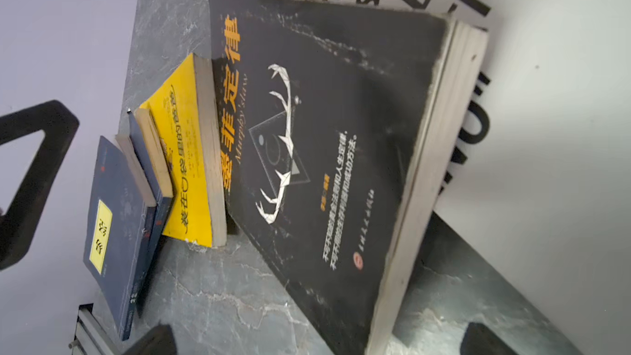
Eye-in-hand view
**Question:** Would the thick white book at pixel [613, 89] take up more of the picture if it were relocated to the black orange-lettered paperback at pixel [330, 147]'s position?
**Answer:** no

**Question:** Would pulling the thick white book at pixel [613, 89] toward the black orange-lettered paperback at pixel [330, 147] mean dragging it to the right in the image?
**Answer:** no

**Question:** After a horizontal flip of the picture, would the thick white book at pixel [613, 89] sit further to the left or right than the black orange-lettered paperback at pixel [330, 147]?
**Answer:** left

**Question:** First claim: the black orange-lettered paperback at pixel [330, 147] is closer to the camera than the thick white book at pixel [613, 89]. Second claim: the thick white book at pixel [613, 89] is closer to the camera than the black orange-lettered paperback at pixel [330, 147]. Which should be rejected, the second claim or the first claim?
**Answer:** the first claim

